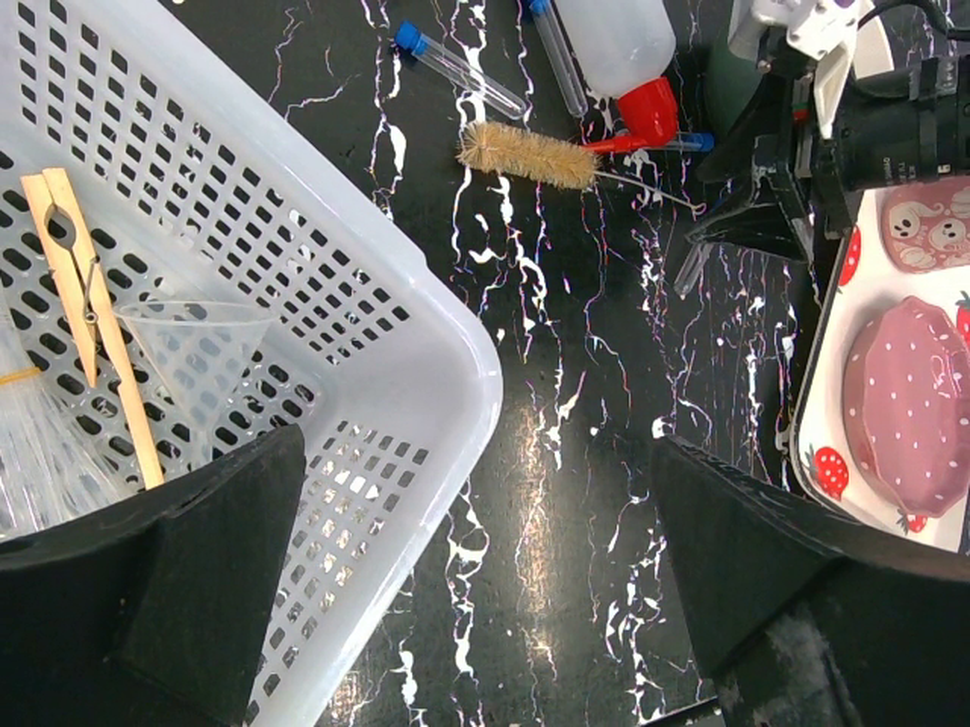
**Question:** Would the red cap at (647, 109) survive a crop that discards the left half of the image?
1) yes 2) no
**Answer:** 1)

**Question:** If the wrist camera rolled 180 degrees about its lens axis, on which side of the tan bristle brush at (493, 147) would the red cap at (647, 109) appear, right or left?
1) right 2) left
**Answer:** 2)

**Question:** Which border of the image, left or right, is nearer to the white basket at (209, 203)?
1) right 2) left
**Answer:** 2)

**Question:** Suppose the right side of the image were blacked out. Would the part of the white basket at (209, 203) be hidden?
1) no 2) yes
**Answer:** 1)

